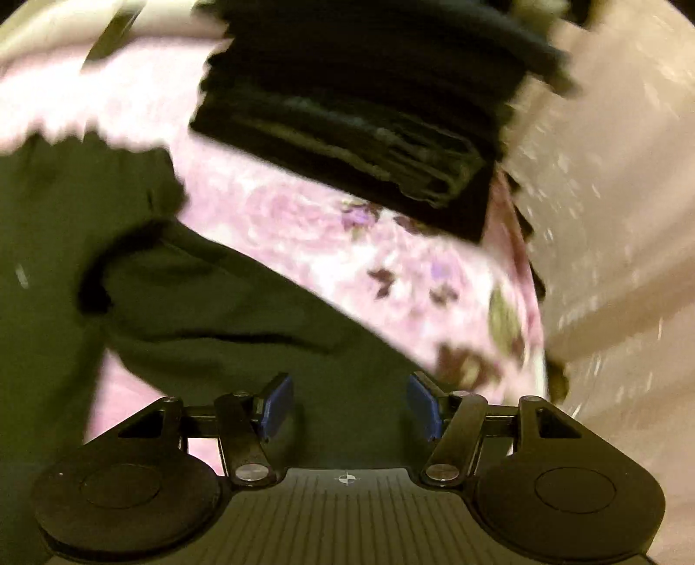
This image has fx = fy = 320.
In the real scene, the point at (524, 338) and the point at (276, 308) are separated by 0.208 meters, point to point.
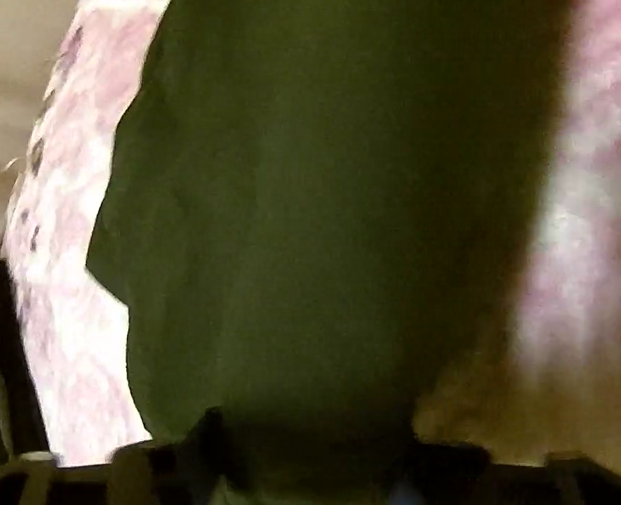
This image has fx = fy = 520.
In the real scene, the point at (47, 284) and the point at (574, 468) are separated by 0.434 meters, point to point.
